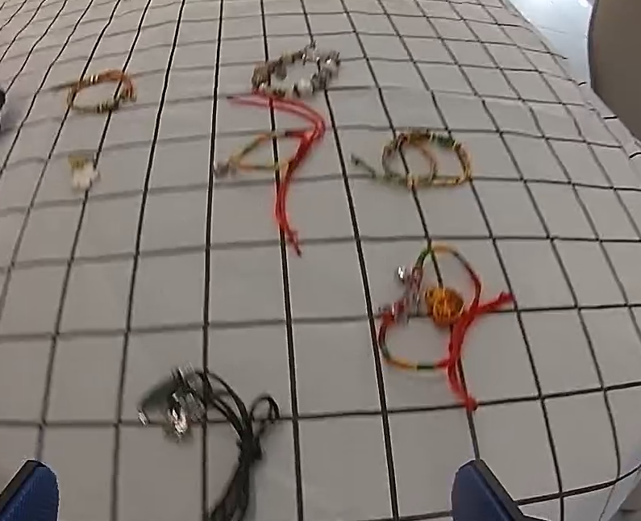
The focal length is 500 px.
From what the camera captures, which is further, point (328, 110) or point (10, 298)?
point (328, 110)

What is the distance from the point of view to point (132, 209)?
0.903 ft

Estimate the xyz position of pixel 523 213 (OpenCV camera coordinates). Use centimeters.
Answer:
(12.4, -3.2, 28.6)

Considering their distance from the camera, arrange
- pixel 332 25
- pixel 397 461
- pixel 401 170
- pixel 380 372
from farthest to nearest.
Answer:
1. pixel 332 25
2. pixel 401 170
3. pixel 380 372
4. pixel 397 461

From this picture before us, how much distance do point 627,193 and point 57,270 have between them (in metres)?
0.38

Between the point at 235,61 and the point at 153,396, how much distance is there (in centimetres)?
28.0

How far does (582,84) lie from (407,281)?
31.6cm

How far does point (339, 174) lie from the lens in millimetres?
296

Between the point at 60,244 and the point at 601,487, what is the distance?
0.32 meters

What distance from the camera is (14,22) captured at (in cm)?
47.6

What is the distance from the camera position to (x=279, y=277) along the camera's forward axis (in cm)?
24.9

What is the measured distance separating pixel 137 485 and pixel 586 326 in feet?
0.78

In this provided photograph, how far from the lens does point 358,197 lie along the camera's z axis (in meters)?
0.28

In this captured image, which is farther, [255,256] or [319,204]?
[319,204]

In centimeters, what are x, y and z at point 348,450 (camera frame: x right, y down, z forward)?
(1.3, 7.9, 19.7)

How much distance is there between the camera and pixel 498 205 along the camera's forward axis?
28.8 cm

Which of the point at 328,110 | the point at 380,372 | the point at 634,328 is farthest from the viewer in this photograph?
the point at 328,110

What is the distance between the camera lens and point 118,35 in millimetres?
418

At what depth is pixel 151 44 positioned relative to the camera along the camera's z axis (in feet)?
1.31

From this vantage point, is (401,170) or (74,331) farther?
(401,170)

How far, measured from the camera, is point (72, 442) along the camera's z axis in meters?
0.19

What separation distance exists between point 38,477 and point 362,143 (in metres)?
0.27

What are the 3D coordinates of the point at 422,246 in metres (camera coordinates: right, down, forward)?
(0.055, -0.008, 0.265)
